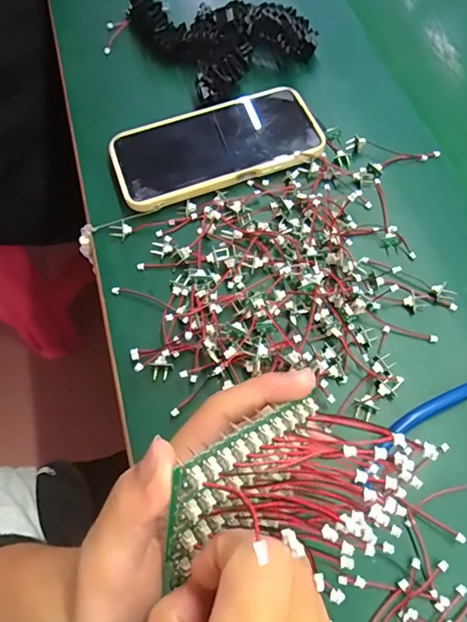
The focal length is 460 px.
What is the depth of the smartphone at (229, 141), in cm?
38.2
